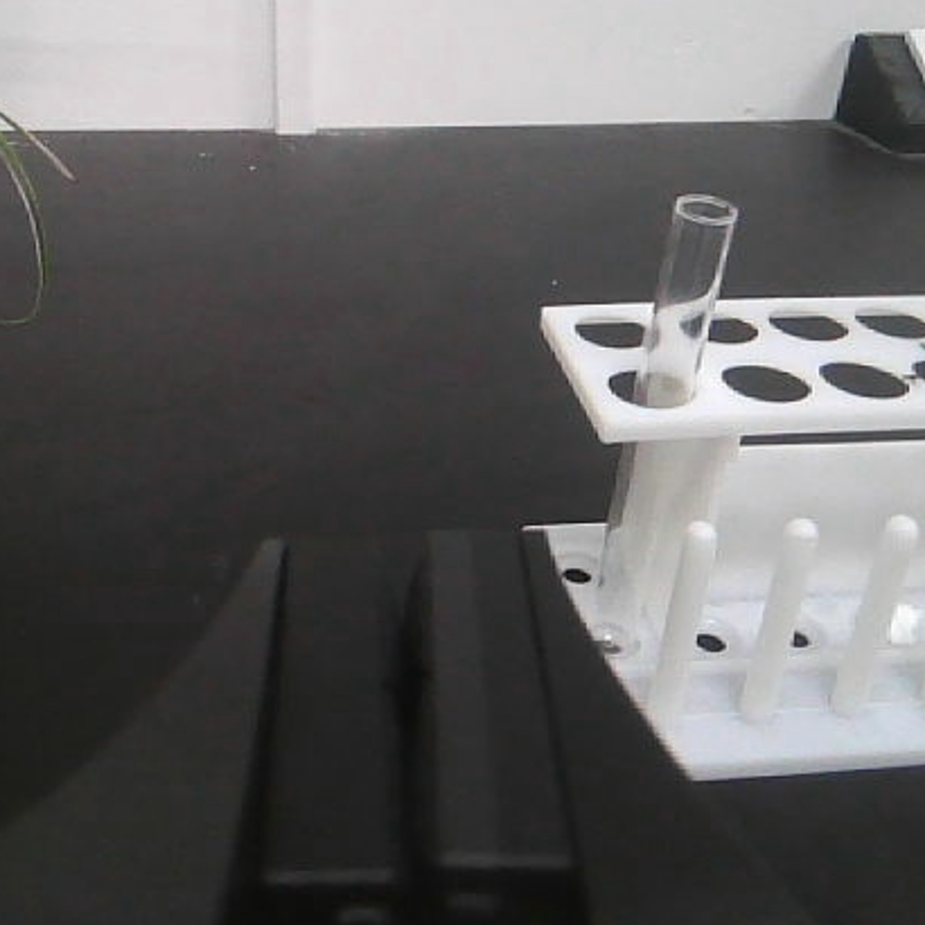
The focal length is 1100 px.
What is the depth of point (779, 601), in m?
0.29
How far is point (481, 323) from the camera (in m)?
0.54
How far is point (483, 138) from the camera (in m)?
0.80
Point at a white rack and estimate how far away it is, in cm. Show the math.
Position in the image: (890, 601)
Endpoints: (840, 298), (852, 765)
Span in pixels = √((852 - 840)² + (765 - 298)²) = 467 px
Actual span ≈ 13.7 cm
Distance from the camera = focal length × actual span / span in pixels = 1100 × 13.7 / 467 = 32.3 cm
